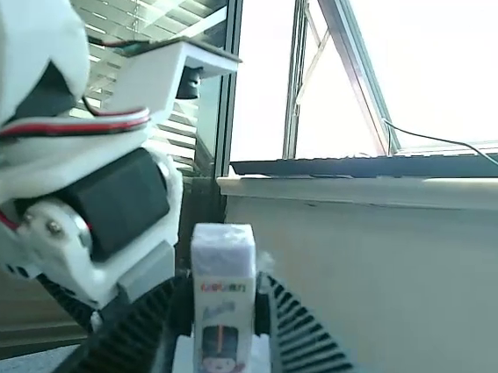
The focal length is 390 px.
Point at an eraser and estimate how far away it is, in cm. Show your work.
Pixel: (221, 318)
Edges: (194, 317), (254, 317)
Apparent size = 254 - 194 = 60 px
Physical size ~ 1.8 cm
Distance from the camera = focal length * physical size / apparent size = 390 * 1.8 / 60 = 11.7 cm
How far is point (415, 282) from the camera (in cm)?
44.8
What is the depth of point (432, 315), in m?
0.43
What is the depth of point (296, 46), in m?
0.93
